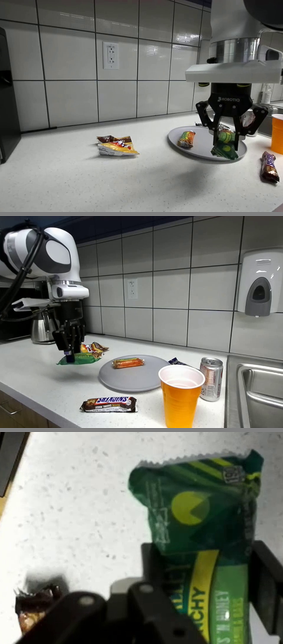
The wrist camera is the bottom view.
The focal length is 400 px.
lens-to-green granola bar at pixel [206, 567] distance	0.159 m
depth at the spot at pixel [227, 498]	0.148 m
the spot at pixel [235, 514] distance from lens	0.150 m
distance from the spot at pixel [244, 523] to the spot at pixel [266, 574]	0.021 m
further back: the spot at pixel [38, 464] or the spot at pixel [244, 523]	the spot at pixel [38, 464]
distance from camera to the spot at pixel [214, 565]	0.158 m
